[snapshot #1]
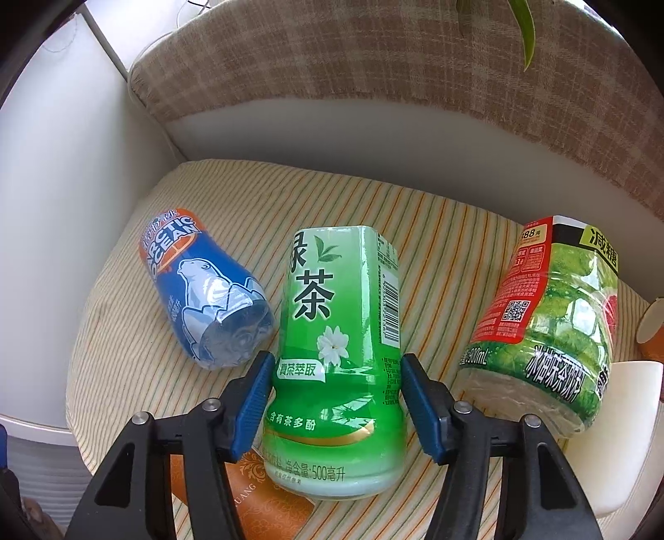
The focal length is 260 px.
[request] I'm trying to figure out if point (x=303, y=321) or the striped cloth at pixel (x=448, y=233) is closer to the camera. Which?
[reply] Point (x=303, y=321).
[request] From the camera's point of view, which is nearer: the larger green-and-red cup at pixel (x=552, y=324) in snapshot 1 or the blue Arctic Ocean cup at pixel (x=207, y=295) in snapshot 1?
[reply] The larger green-and-red cup.
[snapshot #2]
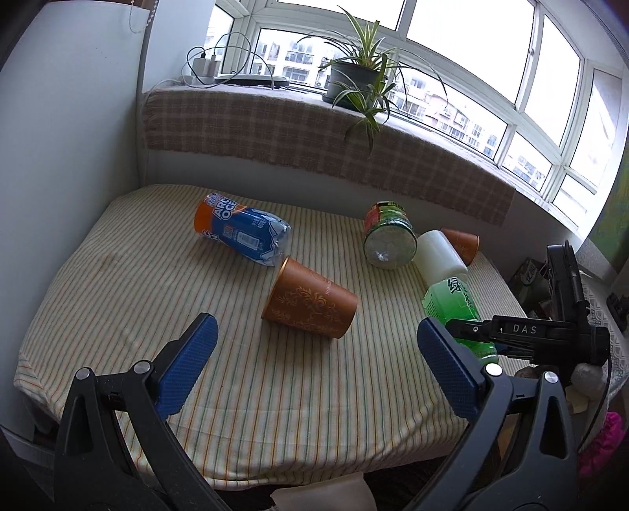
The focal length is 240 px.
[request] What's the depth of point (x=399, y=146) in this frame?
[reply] Around 430 millimeters.
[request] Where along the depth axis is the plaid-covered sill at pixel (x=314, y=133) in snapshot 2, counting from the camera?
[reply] Around 417 millimeters.
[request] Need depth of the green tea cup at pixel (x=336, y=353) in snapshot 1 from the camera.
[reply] Around 92 millimeters.
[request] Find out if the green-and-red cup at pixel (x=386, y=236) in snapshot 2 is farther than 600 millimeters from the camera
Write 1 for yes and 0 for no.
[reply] 0
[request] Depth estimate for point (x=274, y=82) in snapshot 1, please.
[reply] Around 187 millimeters.
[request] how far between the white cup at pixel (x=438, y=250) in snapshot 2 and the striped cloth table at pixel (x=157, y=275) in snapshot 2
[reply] Around 399 millimeters.
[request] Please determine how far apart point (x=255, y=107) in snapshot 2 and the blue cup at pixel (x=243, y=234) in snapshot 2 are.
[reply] Around 260 millimeters.
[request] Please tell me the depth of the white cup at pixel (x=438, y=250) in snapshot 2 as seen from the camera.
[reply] Around 346 millimeters.
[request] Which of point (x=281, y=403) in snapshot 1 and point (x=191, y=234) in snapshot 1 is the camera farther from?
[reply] Point (x=191, y=234) in snapshot 1.
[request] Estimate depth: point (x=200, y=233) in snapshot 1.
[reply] Around 158 millimeters.
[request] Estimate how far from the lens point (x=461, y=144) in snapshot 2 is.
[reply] Around 1144 millimeters.
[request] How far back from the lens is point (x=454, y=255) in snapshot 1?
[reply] Around 168 millimeters.
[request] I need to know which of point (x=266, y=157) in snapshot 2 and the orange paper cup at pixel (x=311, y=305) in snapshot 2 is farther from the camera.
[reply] Point (x=266, y=157) in snapshot 2.
